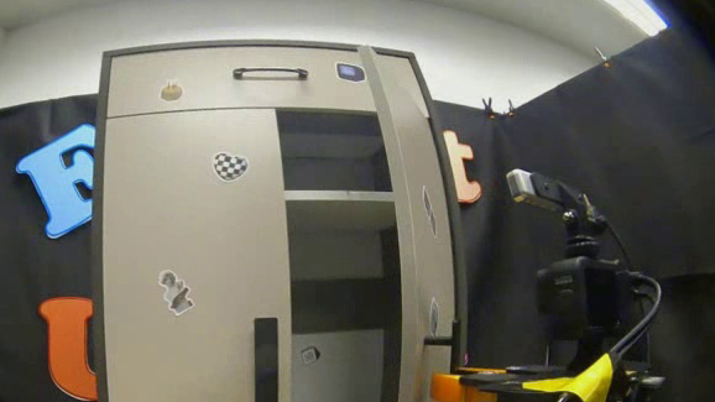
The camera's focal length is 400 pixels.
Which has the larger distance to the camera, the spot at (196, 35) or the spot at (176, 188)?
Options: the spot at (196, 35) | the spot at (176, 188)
the spot at (196, 35)
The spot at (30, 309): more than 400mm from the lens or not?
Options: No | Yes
Yes
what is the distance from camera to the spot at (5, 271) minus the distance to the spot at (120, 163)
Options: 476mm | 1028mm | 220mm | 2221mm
220mm
